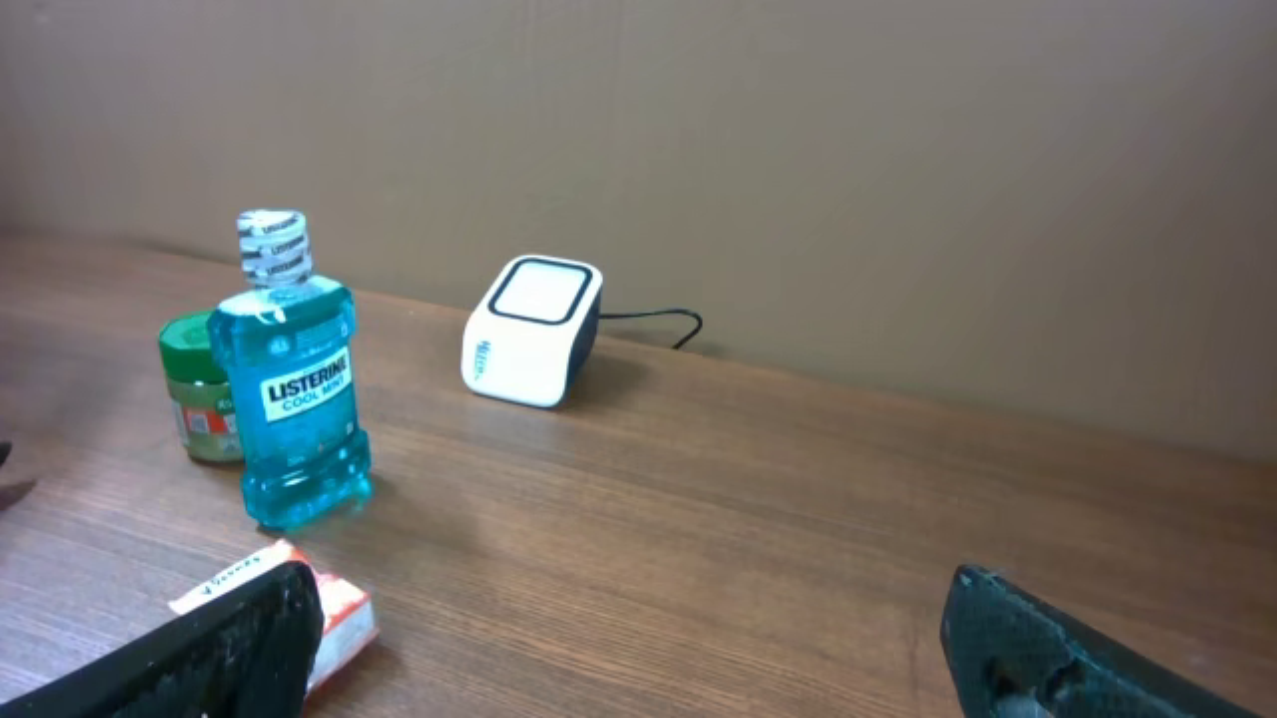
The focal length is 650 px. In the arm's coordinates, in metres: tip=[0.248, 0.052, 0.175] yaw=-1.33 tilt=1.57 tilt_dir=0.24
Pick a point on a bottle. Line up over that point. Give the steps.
Bottle: pixel (282, 328)
Spot straight below the gripper: below the image
Offset right in the image: about -0.172 m
Offset up in the image: about 0.228 m
Image right, in the arm's axes = (cos(yaw), sin(yaw)) = (cos(-1.33), sin(-1.33)) = (0.238, -0.971)
Image up, in the arm's axes = (-sin(yaw), cos(yaw)) = (0.971, 0.238)
Move = offset right * image right + offset up * image up = -0.172 * (0.238, -0.971) + 0.228 * (0.971, 0.238) = (0.180, 0.221) m
Goal = tip + move = (0.248, 0.052) + (0.180, 0.221) = (0.428, 0.273) m
Length of the move = sqrt(0.180^2 + 0.221^2) = 0.285 m
Already lined up (within 0.02 m)? 0.285 >= 0.02, so no
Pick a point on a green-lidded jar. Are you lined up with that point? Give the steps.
Green-lidded jar: pixel (196, 377)
Spot straight below the gripper: below the image
Offset right in the image: about -0.252 m
Offset up in the image: about 0.270 m
Image right, in the arm's axes = (cos(yaw), sin(yaw)) = (cos(-1.33), sin(-1.33)) = (0.238, -0.971)
Image up, in the arm's axes = (-sin(yaw), cos(yaw)) = (0.971, 0.238)
Move = offset right * image right + offset up * image up = -0.252 * (0.238, -0.971) + 0.270 * (0.971, 0.238) = (0.202, 0.309) m
Goal = tip + move = (0.248, 0.052) + (0.202, 0.309) = (0.450, 0.361) m
Length of the move = sqrt(0.202^2 + 0.309^2) = 0.369 m
Lined up (within 0.02 m)? 0.369 >= 0.02, so no
